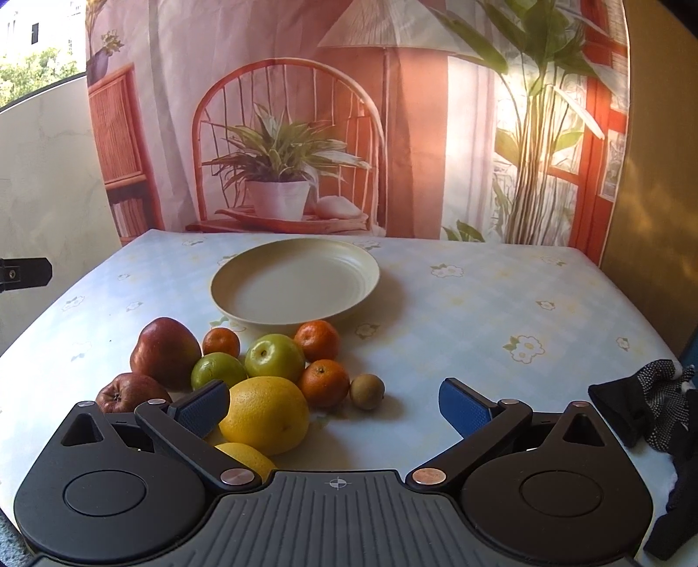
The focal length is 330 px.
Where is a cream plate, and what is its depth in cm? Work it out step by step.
Pixel: (282, 284)
Edges: (217, 306), (374, 258)
Apparent span = sqrt((374 - 217)^2 + (306 - 258)^2) = 164 px
True span ≈ 18.9 cm
Distance from the camera = focal length * true span / apparent span = 330 * 18.9 / 164 = 38.0 cm
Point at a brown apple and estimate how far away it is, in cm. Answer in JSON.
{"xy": [165, 353], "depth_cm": 23.2}
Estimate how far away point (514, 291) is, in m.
0.365
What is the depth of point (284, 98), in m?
0.504
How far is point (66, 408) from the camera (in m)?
0.237
